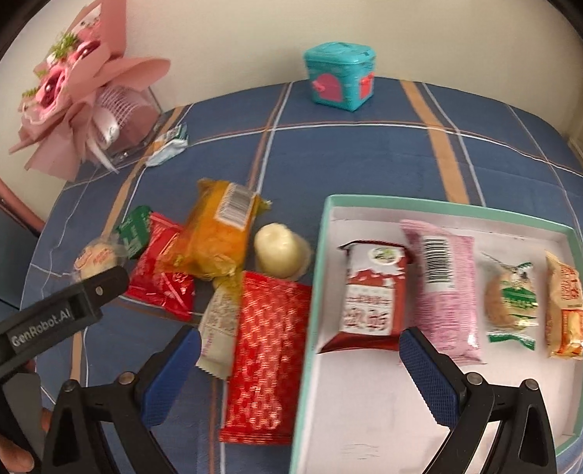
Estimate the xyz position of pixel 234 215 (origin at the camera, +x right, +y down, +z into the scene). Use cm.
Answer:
(-4.3, -1.6, 17.4)

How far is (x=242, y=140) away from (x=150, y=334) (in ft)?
0.821

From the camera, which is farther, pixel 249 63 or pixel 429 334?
pixel 249 63

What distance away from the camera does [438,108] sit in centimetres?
27.3

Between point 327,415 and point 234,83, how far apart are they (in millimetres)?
502

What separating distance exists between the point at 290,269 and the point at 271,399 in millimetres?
97

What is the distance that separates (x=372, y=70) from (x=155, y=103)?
403 mm

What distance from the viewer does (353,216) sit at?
197 millimetres

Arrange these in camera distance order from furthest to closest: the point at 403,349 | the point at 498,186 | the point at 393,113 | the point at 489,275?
1. the point at 393,113
2. the point at 498,186
3. the point at 489,275
4. the point at 403,349

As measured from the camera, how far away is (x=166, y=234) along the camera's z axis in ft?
0.606

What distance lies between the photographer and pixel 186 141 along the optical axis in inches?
11.69

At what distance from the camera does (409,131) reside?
24.9 cm

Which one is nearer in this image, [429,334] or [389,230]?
[429,334]

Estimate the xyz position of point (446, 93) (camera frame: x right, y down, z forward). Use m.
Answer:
(0.266, -0.260, 0.298)

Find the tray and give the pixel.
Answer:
[441, 205]

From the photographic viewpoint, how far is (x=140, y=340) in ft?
0.606

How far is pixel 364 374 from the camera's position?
0.460 feet

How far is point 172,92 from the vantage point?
385 millimetres
